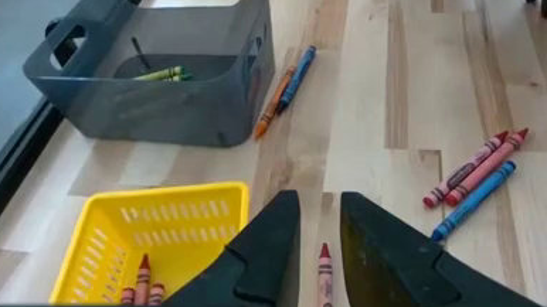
Query: From the camera's point of view, which is nearer: point 405,229 or the blue crayon at 302,65?
A. the blue crayon at 302,65
B. point 405,229
Result: B. point 405,229
Query: How far does the camera sit from point 414,139?
A. 365 millimetres
B. 235 millimetres
Result: A. 365 millimetres
Query: Camera-to-point 209,103 range?
A. 659 millimetres
B. 357 millimetres
Result: B. 357 millimetres
Query: Judge whether point 14,36 lies more than 5300 millimetres away from the camera.
A. No
B. Yes
Result: A. No
Query: What is the direct line distance between the blue crayon at 302,65 and point 414,139?
A. 68 millimetres
B. 133 millimetres
C. 35 millimetres
D. 18 millimetres
Result: B. 133 millimetres
Query: please estimate depth for point 342,177
A. 355 millimetres
B. 199 millimetres
Result: A. 355 millimetres
